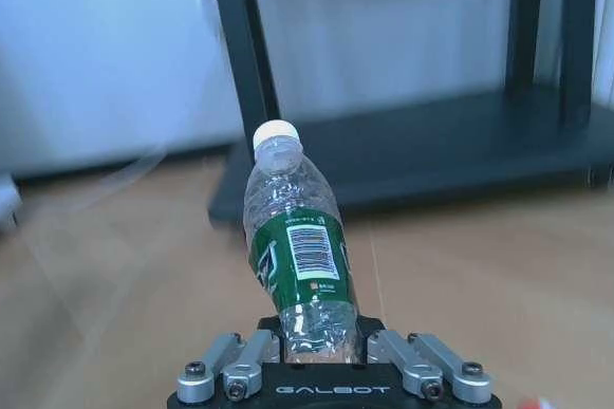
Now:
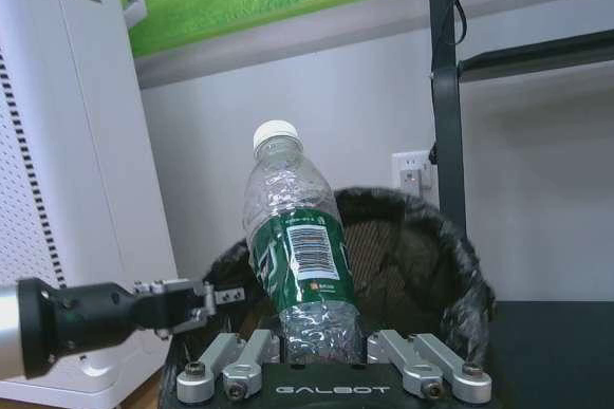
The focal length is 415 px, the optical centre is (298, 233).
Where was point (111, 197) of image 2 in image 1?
out of view
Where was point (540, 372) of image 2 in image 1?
[336, 154]
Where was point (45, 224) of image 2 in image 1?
out of view
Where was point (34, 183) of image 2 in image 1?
out of view
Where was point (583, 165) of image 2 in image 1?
out of view
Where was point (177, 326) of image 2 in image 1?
out of view
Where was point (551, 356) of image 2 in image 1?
[348, 143]
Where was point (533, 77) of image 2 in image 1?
out of view
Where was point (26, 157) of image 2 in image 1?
out of view
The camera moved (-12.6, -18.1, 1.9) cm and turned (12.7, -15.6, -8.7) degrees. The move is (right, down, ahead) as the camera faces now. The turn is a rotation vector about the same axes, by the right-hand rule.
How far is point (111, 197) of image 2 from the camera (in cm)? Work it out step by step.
Same point in image 1: out of view, so can't triangulate
Estimated depth ≈ 79.3 cm
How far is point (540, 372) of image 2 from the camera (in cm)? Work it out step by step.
Same point in image 1: (336, 154)
Lens distortion: small
Corrected for the turn = (336, 154) rotated by (-12.7, 15.6, 8.7) degrees = (460, 261)
Parallax in y = 261 − 372 = -111 px
Pixels from centre = 261 − 233 = 28 px
Depth = (focal length × move down − pixels from centre × move ahead) / parallax = (415 × (-18.1) − 28 × 1.9) / (-111) = (-7511.5 − 53.2) / (-111) = -7564.7 / (-111) = 68.2 cm
